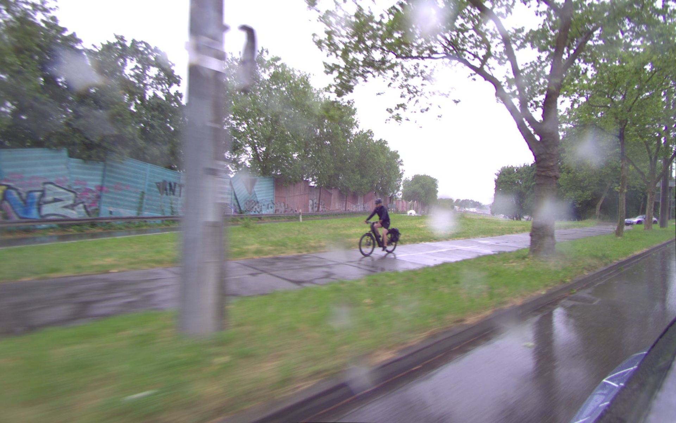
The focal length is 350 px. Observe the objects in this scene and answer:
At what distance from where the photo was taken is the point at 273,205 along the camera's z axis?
41331mm

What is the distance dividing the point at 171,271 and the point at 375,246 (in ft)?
24.6

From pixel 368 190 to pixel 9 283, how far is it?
6813 cm

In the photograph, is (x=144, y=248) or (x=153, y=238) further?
(x=153, y=238)

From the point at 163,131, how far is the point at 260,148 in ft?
45.5

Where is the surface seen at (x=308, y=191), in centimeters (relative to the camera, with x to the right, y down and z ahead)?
(-348, -214, 4957)

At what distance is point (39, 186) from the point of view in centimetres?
1922

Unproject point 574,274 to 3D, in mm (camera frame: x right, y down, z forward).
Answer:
(5052, 1340, 7324)

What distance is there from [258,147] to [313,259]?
31551mm

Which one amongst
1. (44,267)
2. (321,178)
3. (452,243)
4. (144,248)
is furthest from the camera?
(321,178)

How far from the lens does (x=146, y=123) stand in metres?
27.2

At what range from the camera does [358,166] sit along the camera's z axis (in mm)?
65645

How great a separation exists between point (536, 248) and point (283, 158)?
32.5 m

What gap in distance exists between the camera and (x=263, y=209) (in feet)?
129

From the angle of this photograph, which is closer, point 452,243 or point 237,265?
point 237,265

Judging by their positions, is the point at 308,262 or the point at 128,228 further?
the point at 128,228

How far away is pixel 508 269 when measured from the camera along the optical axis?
808 centimetres

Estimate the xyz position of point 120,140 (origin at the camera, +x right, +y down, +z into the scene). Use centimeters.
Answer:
(-1563, -471, 2568)

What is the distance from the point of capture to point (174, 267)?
827cm

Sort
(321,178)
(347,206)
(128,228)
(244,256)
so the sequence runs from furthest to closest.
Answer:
(347,206) > (321,178) > (128,228) > (244,256)

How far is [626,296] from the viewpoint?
17681mm

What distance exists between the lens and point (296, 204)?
4613 cm

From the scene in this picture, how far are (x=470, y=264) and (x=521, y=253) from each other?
2.79 meters
